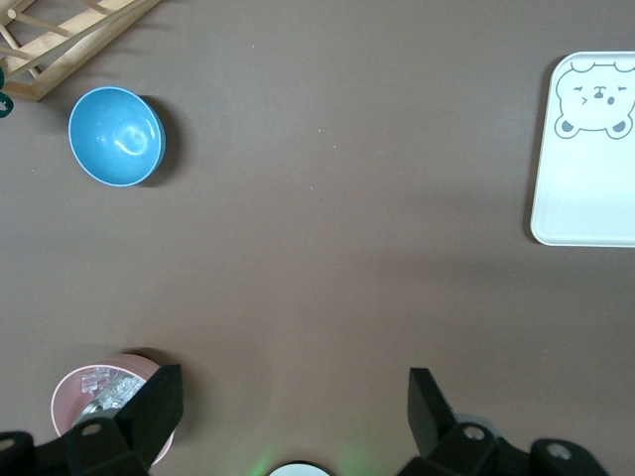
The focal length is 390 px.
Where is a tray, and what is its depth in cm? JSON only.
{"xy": [585, 183], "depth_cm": 55.6}
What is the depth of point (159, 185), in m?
0.597
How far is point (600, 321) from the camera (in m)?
0.604
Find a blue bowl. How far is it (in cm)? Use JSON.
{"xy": [115, 131], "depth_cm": 56.4}
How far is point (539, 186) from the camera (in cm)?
56.1
